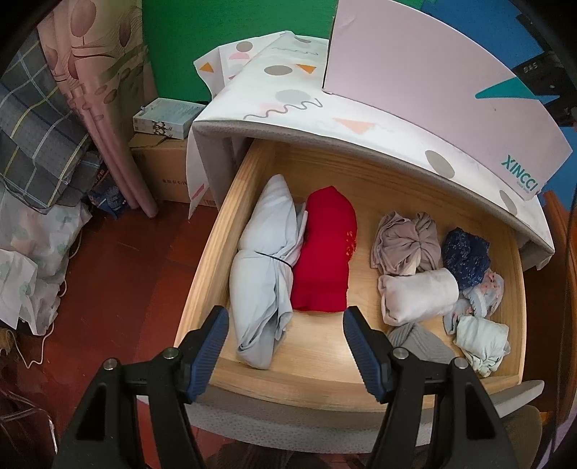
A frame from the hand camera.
[request] Guess how far the wooden drawer near <201, 278> is from the lens.
[1] 51.3 centimeters
[2] 28.5 centimeters
[3] 8.7 centimeters
[4] 15.8 centimeters
[reply] 4
[request] Depth reading at the red roll near <325, 252>?
[1] 9.1 centimeters
[2] 6.1 centimeters
[3] 13.8 centimeters
[4] 20.8 centimeters
[reply] 4
[request] Now find how far the wooden drawer near <201, 278> is from the red roll near <325, 252>.
[1] 19.5 centimeters
[2] 6.6 centimeters
[3] 11.4 centimeters
[reply] 3
[request] What's the z-distance of the white box near <432, 90> from the camera?
[1] 5.4 centimeters
[2] 52.5 centimeters
[3] 24.6 centimeters
[4] 11.6 centimeters
[reply] 4
[request] The red roll near <325, 252>, length end to end?
[1] 12.7 centimeters
[2] 3.0 centimeters
[3] 25.9 centimeters
[4] 6.2 centimeters
[reply] 1
